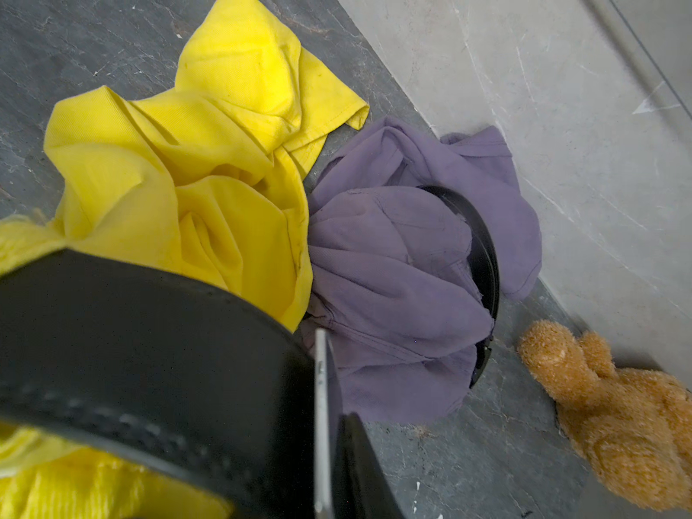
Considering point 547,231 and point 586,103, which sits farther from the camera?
point 547,231

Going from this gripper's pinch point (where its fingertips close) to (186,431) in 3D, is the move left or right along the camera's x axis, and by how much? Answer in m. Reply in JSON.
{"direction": "left", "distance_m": 0.019}

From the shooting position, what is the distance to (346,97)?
1.378 feet

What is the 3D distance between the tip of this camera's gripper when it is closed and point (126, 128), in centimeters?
27.7

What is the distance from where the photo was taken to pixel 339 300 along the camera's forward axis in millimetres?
285

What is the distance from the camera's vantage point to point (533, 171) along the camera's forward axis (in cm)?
46.5

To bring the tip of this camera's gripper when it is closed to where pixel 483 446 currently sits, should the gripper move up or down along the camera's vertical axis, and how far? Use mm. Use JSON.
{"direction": "down", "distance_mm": 188}

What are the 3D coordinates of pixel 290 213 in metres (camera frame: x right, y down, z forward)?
(-0.063, -0.047, 0.317)

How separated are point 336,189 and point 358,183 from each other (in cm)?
3.2

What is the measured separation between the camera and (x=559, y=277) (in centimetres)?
53.8

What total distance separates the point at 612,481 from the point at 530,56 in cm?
46.8

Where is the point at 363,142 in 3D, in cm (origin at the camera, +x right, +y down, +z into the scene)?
(2.1, -14.7, 39.3)

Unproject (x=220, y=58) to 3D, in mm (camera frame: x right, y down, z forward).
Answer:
(-143, -211, 315)

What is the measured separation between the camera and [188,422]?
49 mm

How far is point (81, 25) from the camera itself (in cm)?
30.7

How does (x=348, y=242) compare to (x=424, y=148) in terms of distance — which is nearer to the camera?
(x=348, y=242)

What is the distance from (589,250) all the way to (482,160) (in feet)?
0.69

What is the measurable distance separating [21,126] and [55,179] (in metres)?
0.06

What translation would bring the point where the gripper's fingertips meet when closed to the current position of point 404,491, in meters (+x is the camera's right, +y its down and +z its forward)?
(0.077, 0.210, 0.263)

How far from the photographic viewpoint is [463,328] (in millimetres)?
336

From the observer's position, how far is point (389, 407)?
0.30 metres

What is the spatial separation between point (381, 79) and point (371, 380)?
431 millimetres

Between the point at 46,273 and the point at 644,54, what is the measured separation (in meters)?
0.51

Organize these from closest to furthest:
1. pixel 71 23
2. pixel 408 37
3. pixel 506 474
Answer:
pixel 71 23 < pixel 506 474 < pixel 408 37

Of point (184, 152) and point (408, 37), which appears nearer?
point (184, 152)

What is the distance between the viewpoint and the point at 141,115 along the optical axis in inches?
9.81

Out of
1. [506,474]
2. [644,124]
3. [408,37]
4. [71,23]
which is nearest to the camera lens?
[71,23]
